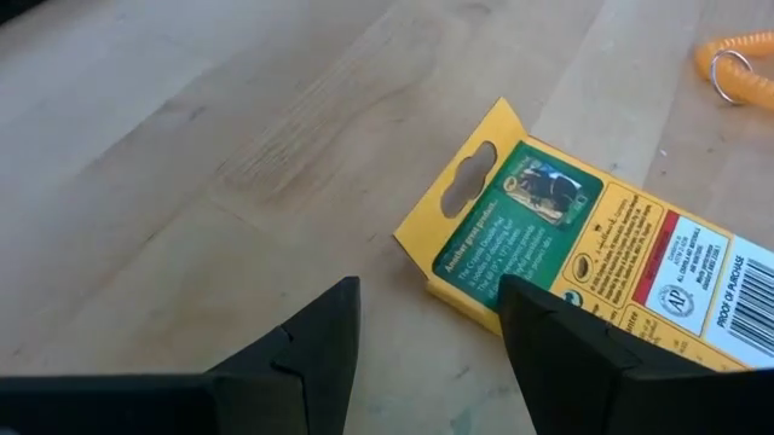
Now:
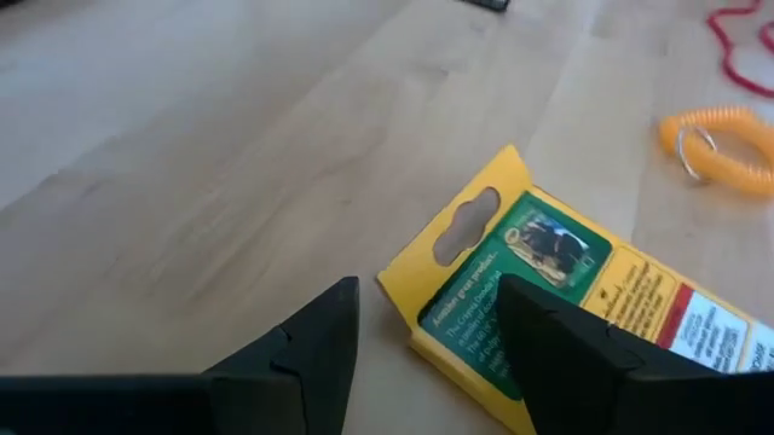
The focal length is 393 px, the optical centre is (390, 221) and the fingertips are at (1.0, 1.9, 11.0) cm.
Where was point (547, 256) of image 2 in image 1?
[544, 198]
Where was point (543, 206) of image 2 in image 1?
[537, 153]
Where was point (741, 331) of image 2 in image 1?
[722, 246]
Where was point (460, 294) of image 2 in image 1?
[467, 241]
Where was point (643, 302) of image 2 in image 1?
[634, 231]
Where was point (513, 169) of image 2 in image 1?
[507, 122]
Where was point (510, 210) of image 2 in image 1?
[507, 161]
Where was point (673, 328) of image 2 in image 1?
[661, 250]
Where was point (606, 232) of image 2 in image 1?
[597, 171]
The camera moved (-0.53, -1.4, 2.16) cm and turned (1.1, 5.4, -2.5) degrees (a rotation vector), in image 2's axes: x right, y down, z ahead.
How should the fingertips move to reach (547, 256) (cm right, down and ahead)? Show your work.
Match in image 1: (544, 198)
Lens distortion: small
Corrected for the turn = (544, 198) rotated by (-1.1, -5.4, 2.5) degrees = (503, 212)
Parallax in x = 503 - 547 = -44 px
Pixels from centre = 503 - 390 = 113 px
Depth = (focal length · move right - pixels from centre · move ahead) / parallax = (393 · (-0.53) - 113 · 2.16) / (-44) = (-208.29 - 244.08) / (-44) = -452.37 / (-44) = 10.3 cm
Right of the camera = (x - centre x) · depth / focal length = (547 - 390) · 10.3 / 393 = 4.1 cm
Down from the camera = (y - centre y) · depth / focal length = (256 - 221) · 10.3 / 393 = 0.9 cm
Offset = (right, down, depth) - fingertips = (4.1, 0.9, 10.3) - (1.0, 1.9, 11.0) = (3.1, -1.0, -0.7) cm
Would the fingertips close on that exact spot? maybe
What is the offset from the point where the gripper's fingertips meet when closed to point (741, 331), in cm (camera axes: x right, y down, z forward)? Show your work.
Match in image 1: (722, 246)
Lens distortion: small
Corrected for the turn = (722, 246) rotated by (-1.1, -5.4, 2.5) degrees = (662, 264)
Parallax in x = 662 - 741 = -79 px
Pixels from centre = 662 - 390 = 272 px
Depth = (focal length · move right - pixels from centre · move ahead) / parallax = (393 · (-0.53) - 272 · 2.16) / (-79) = (-208.29 - 587.52) / (-79) = -795.81 / (-79) = 10.1 cm
Right of the camera ≈ 9.2 cm
Down from the camera ≈ 2.9 cm
Offset = (right, down, depth) - fingertips = (9.2, 2.9, 10.1) - (1.0, 1.9, 11.0) = (8.2, 1.0, -0.9) cm
Would the fingertips close on that exact spot? no
